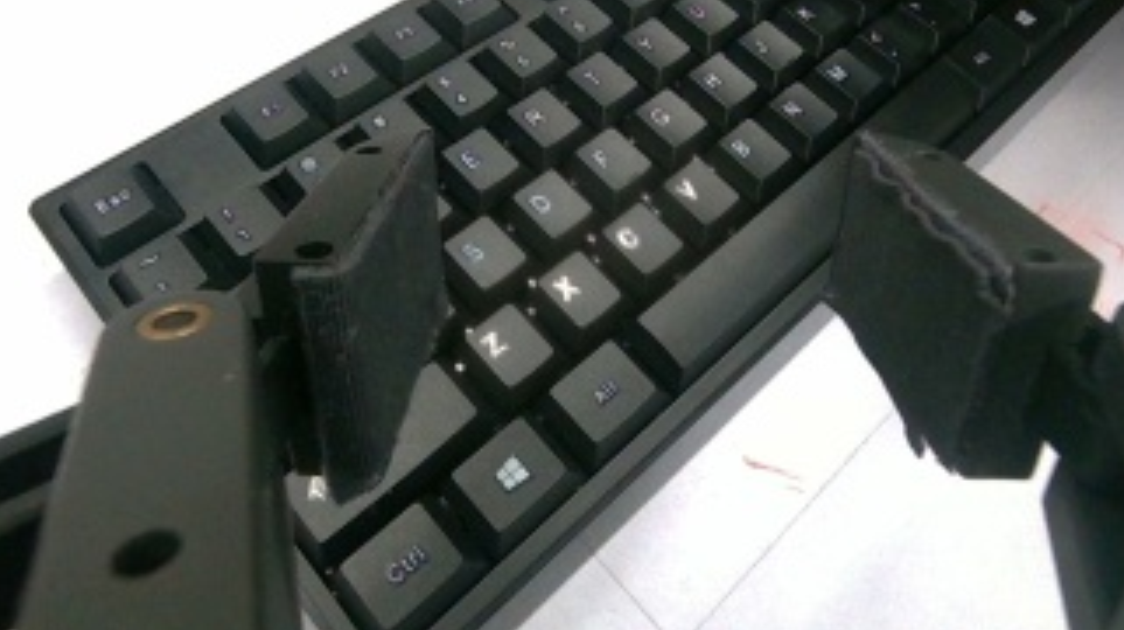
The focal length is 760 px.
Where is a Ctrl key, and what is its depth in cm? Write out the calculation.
Position in the image: (400, 582)
Endpoints: (368, 544), (437, 618)
Size in pixels = √((437 − 368)² + (618 − 544)²) = 101 px
Physical size ≈ 1.7 cm
Depth = focal length × physical size / size in pixels = 760 × 1.7 / 101 = 12.8 cm
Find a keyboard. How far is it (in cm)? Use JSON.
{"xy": [642, 71], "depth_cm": 19.0}
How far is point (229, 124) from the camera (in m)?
0.174
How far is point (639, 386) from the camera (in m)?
0.150
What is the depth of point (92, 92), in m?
0.198
